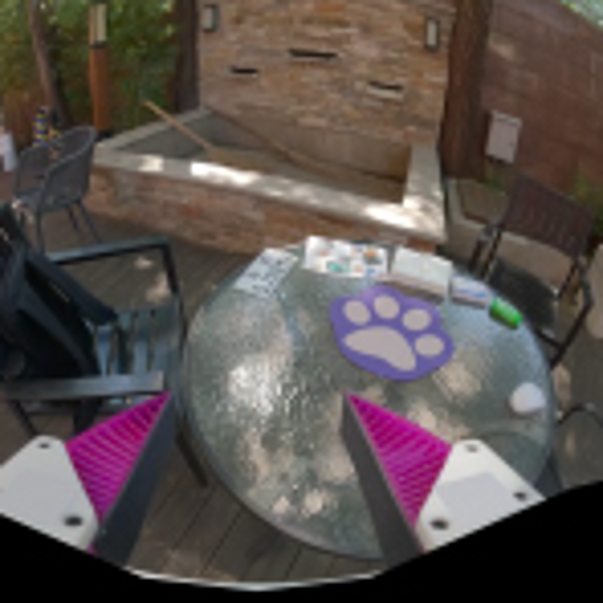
further back: the spot at pixel (446, 165) or the paw-print mat at (397, 327): The spot at pixel (446, 165).
depth of the spot at pixel (71, 79): 296 cm.
true distance the spot at pixel (462, 348) to the paw-print mat at (397, 327): 15 cm.
range delta the spot at pixel (55, 99) minus the spot at pixel (380, 42): 51 cm.
front-most of the spot at pixel (152, 177), the spot at pixel (462, 348): The spot at pixel (462, 348).
depth reading for the spot at pixel (466, 401): 59 cm.
